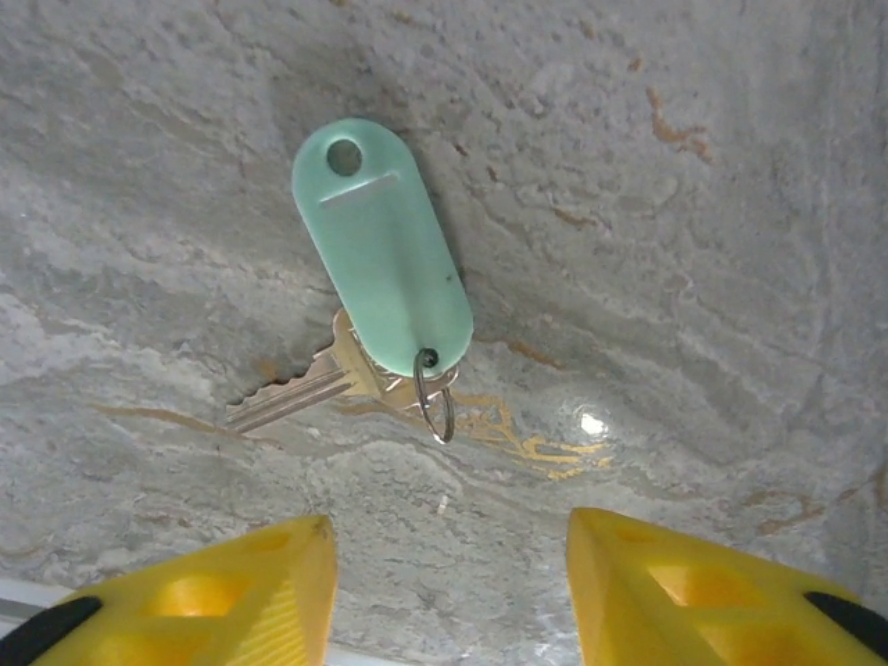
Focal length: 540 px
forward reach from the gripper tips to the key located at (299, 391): 2.9 cm
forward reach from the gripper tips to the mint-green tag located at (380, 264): 2.5 cm
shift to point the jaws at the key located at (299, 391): left by 3.2 cm / up by 1.2 cm
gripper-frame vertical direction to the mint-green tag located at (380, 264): up
